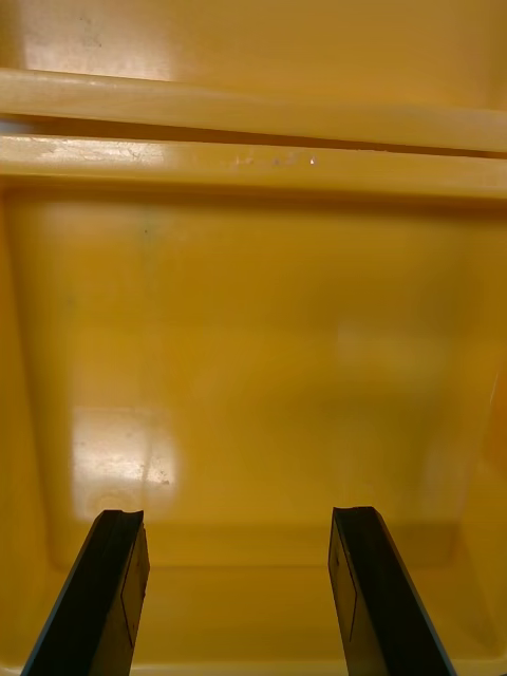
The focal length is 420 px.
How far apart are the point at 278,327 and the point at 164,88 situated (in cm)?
14.2

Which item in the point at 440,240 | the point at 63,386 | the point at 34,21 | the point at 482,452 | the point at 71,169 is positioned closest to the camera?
the point at 71,169

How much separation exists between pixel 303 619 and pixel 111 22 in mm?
366

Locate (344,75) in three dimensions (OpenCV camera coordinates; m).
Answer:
(0.052, -0.129, 0.210)

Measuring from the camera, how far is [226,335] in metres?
0.251

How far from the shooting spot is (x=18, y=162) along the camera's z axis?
0.523 feet

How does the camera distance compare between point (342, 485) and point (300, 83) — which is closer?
point (300, 83)

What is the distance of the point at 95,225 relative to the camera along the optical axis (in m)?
0.228

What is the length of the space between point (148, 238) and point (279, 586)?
25.8cm

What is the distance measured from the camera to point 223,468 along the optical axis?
28.1 cm

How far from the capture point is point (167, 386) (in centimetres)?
26.0

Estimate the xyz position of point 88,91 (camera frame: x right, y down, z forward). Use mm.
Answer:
(-57, -87, 151)

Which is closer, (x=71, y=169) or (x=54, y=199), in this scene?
(x=71, y=169)

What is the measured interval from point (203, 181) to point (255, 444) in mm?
176

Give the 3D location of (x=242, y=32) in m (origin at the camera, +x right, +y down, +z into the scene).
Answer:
(0.000, -0.145, 0.202)

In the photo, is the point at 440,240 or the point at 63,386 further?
the point at 63,386

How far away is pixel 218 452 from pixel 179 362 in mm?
69

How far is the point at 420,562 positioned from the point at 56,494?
0.274 metres

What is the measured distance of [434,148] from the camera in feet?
0.533

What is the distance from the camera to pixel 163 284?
24.0cm

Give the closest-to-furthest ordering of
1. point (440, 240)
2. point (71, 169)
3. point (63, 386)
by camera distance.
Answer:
point (71, 169)
point (440, 240)
point (63, 386)

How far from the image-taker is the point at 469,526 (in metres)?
0.301

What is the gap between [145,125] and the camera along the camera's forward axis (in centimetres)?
15.7
